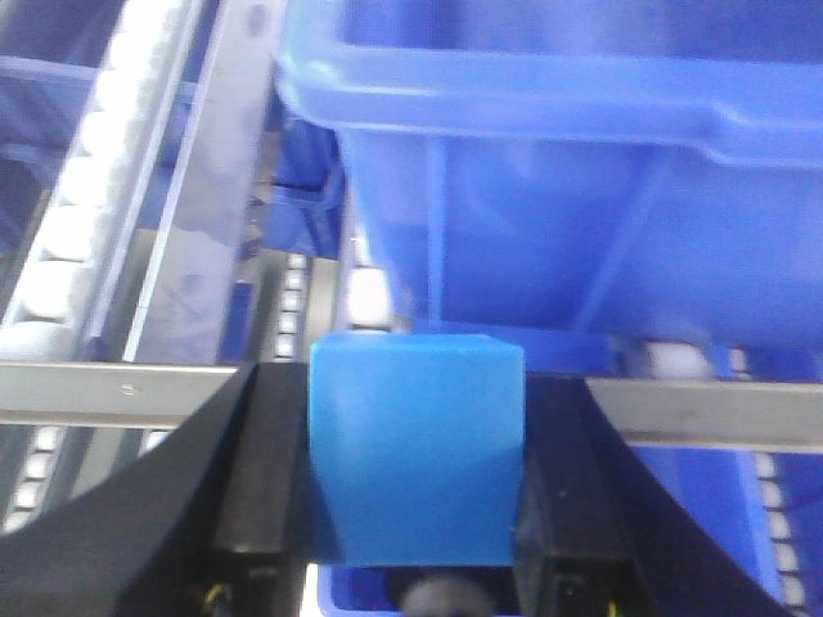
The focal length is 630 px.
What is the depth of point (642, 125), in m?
0.169
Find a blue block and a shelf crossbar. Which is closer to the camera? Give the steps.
Blue block: at (419, 449), depth ≈ 9.9 cm
Shelf crossbar: at (104, 392), depth ≈ 30.3 cm
Comparison: 9.9 < 30.3
Closer to the camera: blue block
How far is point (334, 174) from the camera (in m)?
0.849
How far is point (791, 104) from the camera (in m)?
0.159
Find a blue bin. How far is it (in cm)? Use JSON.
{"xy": [552, 167], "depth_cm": 20.4}
